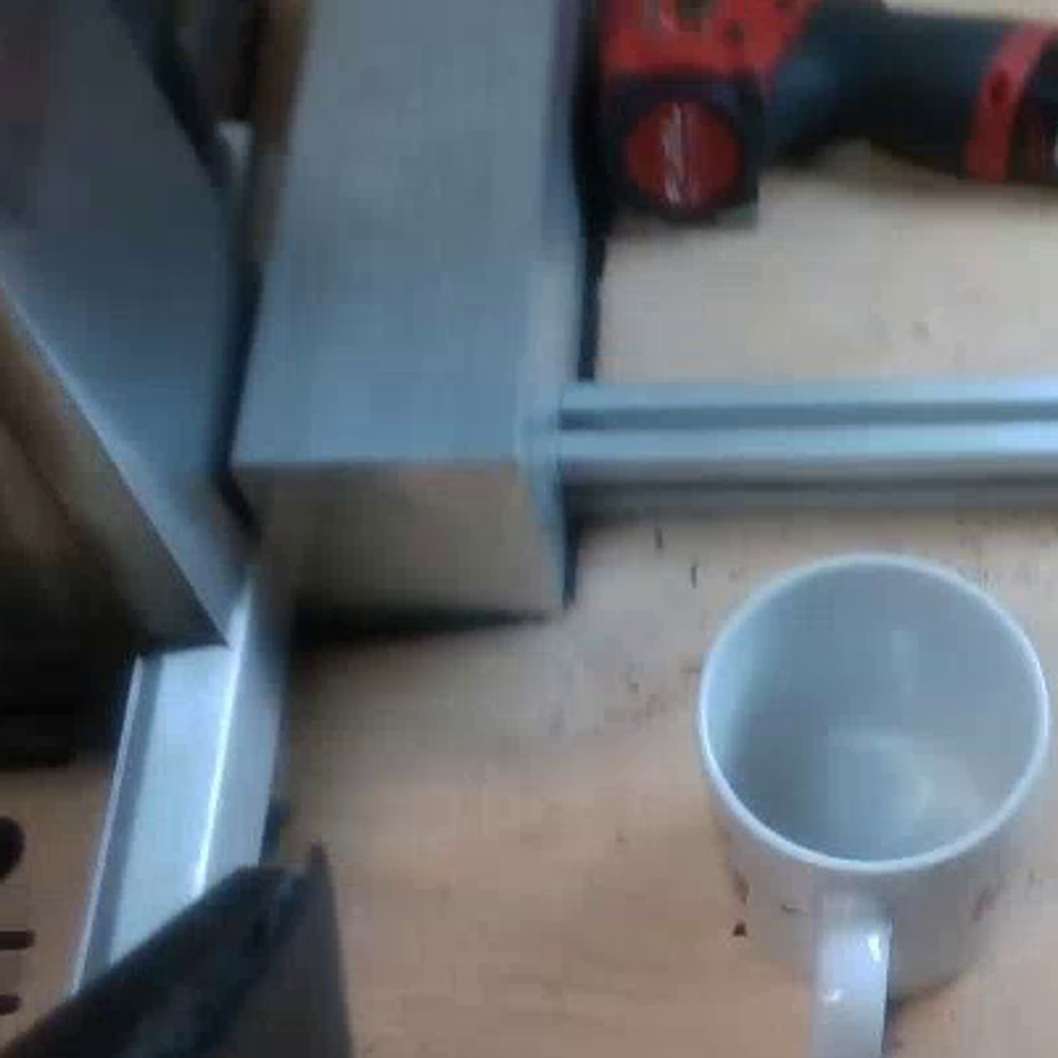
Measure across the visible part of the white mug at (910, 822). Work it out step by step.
Actual span ≈ 7.7 cm
Endpoints: (732, 871), (1043, 787)
Span in pixels = √((1043 − 732)² + (871 − 787)²) = 322 px
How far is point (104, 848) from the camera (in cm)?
39.9
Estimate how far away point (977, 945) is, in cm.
42.0
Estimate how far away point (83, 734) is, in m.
0.417
